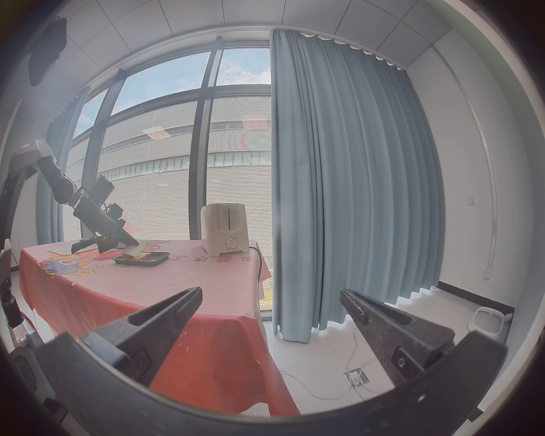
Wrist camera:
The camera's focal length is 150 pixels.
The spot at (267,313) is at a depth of 105 cm.
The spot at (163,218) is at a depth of 106 cm.
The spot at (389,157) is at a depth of 94 cm.
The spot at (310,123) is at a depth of 86 cm.
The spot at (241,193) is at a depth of 106 cm.
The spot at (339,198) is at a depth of 92 cm.
